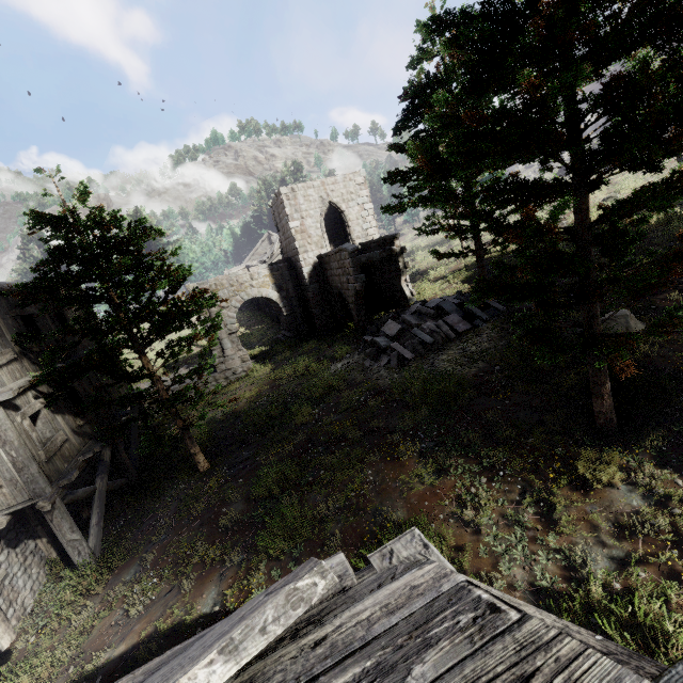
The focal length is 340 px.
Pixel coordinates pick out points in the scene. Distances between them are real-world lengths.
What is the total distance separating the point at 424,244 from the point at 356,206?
1794 centimetres

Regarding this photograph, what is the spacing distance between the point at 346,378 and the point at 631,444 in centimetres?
980

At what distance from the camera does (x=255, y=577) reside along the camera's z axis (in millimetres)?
6805

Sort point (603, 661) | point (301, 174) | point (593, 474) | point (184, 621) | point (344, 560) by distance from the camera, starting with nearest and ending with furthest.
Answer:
1. point (603, 661)
2. point (344, 560)
3. point (593, 474)
4. point (184, 621)
5. point (301, 174)

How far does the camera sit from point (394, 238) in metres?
19.0

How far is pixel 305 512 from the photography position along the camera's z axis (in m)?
7.88

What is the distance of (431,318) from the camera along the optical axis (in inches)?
584

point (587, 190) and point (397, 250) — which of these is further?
point (397, 250)

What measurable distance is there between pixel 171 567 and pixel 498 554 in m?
7.63

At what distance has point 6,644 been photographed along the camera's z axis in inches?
342

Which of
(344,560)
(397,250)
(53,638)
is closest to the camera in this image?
(344,560)

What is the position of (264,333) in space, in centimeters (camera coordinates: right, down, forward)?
(-718, -74, 3167)

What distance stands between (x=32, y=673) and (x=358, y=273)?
16.6 m

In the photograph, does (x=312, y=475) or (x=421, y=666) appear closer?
(x=421, y=666)

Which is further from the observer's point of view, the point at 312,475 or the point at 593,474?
the point at 312,475

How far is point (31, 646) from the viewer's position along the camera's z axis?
8.17 metres

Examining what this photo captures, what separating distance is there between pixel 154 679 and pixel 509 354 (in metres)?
10.2

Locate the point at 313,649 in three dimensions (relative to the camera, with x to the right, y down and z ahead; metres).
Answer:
(-0.13, 1.46, 1.62)

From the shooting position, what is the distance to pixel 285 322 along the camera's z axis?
1023 inches

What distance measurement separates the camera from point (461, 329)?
44.4 feet

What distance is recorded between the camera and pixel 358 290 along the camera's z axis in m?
18.0

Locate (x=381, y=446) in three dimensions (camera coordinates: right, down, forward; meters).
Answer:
(1.04, 2.72, 8.84)

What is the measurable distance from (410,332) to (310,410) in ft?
18.0
